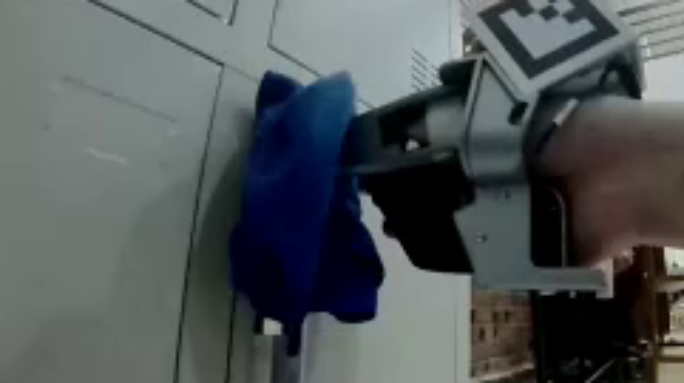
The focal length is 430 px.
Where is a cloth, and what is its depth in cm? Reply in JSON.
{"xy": [305, 194], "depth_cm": 21.3}
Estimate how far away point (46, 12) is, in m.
0.169
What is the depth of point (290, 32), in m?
0.303
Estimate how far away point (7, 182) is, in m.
0.151
